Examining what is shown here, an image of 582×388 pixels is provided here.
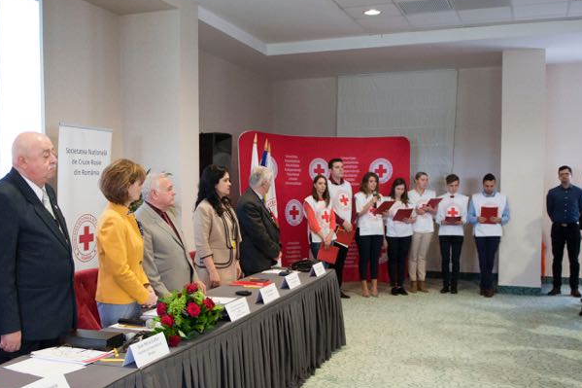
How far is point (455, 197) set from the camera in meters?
8.16

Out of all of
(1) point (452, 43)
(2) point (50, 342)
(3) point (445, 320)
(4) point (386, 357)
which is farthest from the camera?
(1) point (452, 43)

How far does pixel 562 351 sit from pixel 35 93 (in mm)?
4603

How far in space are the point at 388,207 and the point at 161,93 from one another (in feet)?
11.1

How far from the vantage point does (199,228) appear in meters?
4.17

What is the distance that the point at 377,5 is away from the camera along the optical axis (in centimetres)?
650

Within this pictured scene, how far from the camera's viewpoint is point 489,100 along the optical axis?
9180 mm

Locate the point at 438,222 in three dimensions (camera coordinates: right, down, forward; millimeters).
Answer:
(1897, 371, 8227)

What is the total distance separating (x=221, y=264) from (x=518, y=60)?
5.50 metres

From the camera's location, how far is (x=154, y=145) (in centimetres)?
585

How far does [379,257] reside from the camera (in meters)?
8.11

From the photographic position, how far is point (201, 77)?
7.83 metres

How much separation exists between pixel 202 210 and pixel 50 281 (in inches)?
67.2

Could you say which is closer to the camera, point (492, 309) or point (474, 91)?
point (492, 309)

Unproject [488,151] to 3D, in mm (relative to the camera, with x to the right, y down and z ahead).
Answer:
(2795, -600, 9177)

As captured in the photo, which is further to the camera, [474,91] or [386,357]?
[474,91]

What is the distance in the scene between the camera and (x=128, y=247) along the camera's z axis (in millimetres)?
2993

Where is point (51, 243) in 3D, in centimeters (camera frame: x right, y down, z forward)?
(-100, 21, 252)

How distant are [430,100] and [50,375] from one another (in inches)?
323

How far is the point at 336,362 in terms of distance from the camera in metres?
4.75

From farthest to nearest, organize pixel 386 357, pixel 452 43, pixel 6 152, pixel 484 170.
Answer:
pixel 484 170, pixel 452 43, pixel 386 357, pixel 6 152

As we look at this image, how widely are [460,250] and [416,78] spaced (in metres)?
2.79

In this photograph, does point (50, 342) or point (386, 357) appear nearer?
point (50, 342)
